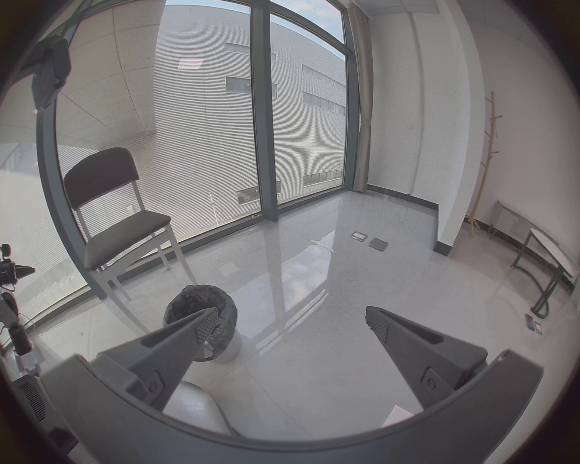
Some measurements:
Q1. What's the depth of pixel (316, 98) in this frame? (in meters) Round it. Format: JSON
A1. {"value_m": 1.39}

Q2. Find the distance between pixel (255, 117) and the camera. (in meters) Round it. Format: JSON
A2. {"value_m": 1.04}

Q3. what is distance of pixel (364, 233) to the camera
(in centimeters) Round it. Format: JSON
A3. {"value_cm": 121}

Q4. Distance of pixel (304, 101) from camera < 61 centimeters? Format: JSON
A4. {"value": false}

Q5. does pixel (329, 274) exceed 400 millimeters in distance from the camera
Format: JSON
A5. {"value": true}

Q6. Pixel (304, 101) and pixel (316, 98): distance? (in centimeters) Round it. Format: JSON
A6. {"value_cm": 23}

